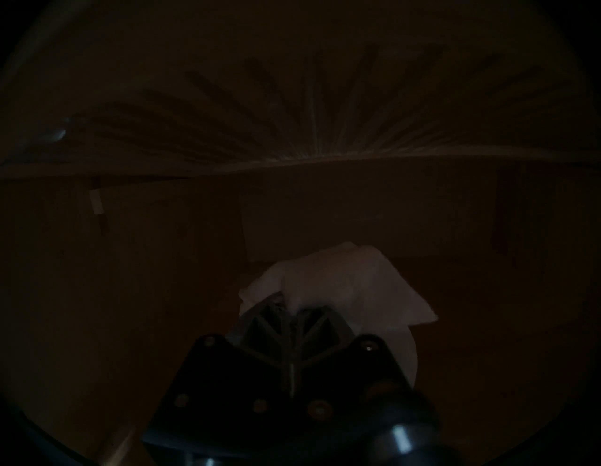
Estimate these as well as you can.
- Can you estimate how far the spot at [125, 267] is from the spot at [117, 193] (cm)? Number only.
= 4.8
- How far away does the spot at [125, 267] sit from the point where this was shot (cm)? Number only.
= 13.6
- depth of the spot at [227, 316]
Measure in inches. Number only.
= 8.7
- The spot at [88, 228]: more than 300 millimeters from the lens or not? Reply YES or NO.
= NO
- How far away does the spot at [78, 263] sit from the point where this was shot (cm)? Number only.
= 10.1
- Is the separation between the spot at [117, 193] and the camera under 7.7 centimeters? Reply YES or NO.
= NO
